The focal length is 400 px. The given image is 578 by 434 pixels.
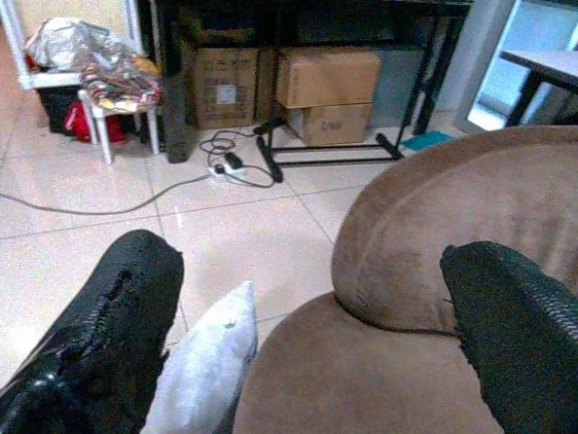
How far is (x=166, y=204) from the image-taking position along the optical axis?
1477 mm

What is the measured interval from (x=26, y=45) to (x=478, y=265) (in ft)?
6.90

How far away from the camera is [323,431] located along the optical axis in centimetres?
49.4

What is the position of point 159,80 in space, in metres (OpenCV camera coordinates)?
(-0.511, -0.538, 1.561)

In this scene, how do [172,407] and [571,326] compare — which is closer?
[571,326]

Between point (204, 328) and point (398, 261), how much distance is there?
326mm

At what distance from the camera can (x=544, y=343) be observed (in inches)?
2.65

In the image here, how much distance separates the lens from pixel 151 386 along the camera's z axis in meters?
0.07

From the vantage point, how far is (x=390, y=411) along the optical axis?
0.52 metres

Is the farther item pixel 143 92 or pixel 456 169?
pixel 143 92

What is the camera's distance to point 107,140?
5.258ft

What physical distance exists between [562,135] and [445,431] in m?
0.45

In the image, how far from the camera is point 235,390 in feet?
1.96

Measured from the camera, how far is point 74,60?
1712 mm

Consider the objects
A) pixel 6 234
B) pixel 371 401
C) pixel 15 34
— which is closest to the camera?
pixel 371 401

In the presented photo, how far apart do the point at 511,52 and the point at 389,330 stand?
2.265 feet

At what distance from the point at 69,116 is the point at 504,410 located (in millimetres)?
1988

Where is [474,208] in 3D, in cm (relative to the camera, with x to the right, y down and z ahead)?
(26.7, -1.1, 57.4)

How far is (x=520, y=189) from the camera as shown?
22.39 inches

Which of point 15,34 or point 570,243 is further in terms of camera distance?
point 15,34

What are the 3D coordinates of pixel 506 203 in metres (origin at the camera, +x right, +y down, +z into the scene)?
(0.311, -0.018, 0.571)

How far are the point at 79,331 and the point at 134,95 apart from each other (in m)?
1.63

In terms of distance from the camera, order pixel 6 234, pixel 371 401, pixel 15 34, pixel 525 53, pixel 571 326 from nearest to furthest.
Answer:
1. pixel 571 326
2. pixel 371 401
3. pixel 525 53
4. pixel 6 234
5. pixel 15 34
